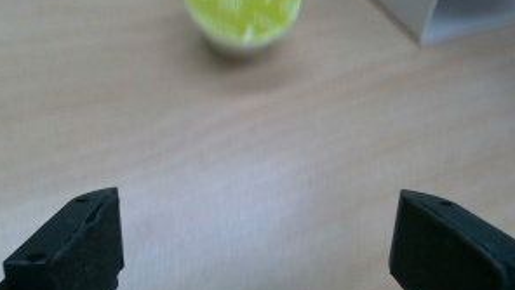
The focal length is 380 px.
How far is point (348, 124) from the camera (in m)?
0.177
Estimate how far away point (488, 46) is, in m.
0.225
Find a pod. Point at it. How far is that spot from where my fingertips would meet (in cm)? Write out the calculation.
Where the fingertips would meet: at (251, 214), depth ≈ 11.4 cm
Pod: at (242, 11), depth ≈ 16.6 cm
Ahead = object depth - fingertip depth = 16.6 - 11.4 = 5.2 cm
Right of the fingertips ≈ 0.1 cm
Down from the fingertips ≈ -8.6 cm
Straight-line distance = sqrt(ahead^2 + right^2 + down^2) = sqrt(5.2^2 + 0.1^2 + (-8.6)^2) = 10.1 cm
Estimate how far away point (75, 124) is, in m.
0.161
